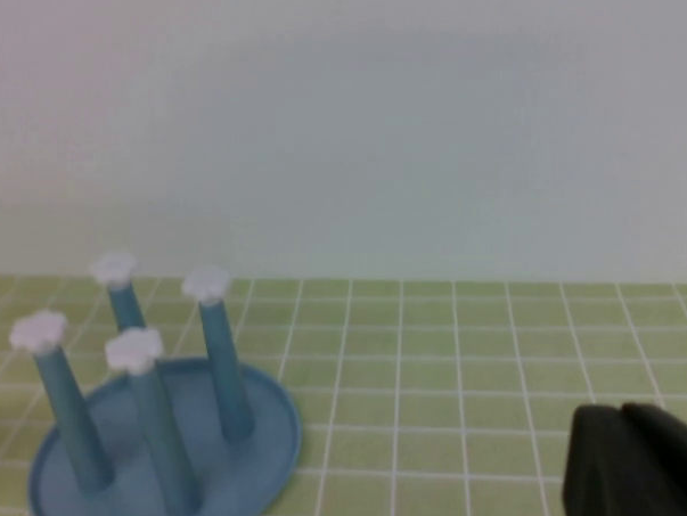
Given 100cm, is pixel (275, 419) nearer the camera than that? yep
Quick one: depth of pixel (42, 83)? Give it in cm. Looks like 57.4cm.
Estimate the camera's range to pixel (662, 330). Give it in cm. The camera is 57.4cm from pixel (662, 330).
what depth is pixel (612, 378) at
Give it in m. Close to 0.531m.
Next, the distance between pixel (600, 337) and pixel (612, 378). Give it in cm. roughly 4.7cm
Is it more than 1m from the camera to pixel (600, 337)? nope
